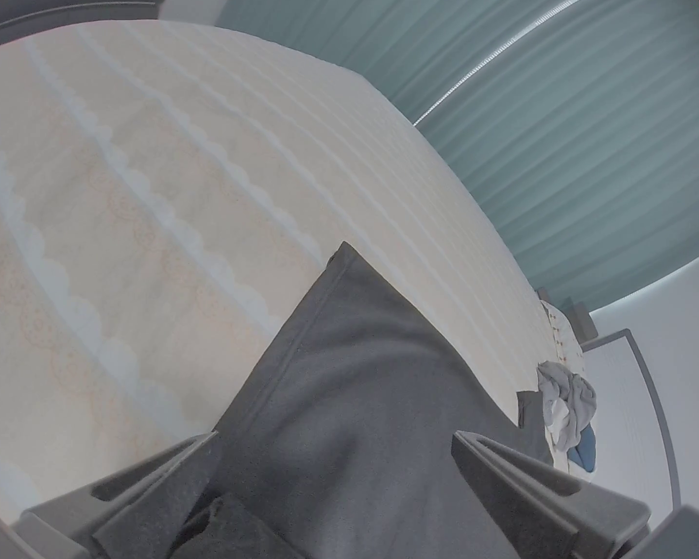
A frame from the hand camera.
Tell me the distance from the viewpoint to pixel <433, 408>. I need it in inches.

7.8 inches

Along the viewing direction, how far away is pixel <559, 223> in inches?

50.5 inches

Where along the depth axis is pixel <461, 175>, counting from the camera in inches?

54.3 inches

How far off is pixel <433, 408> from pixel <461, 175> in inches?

59.1 inches

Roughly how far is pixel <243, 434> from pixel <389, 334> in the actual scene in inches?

5.3 inches

